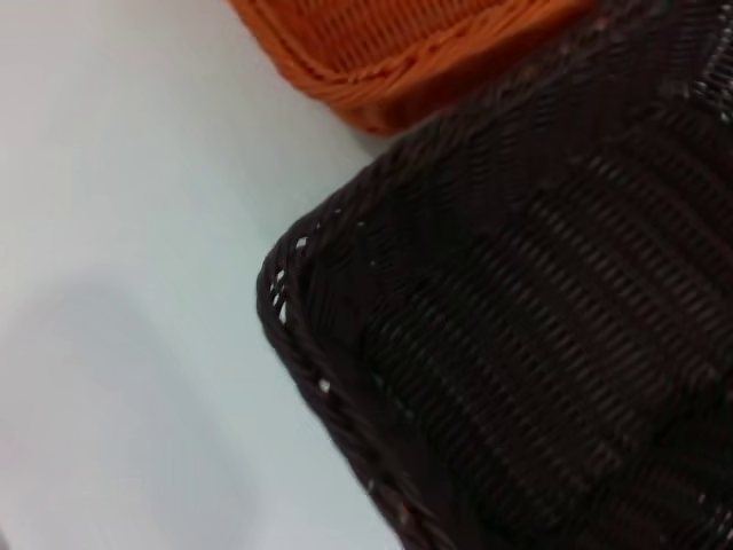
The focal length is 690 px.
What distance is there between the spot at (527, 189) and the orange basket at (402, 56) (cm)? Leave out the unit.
9.4
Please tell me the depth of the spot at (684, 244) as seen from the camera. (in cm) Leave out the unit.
34.5
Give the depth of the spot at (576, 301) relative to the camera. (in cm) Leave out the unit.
34.0
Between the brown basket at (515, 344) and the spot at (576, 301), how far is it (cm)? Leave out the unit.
3.7
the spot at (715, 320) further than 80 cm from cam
No
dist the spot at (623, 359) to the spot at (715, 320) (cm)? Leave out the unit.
4.8
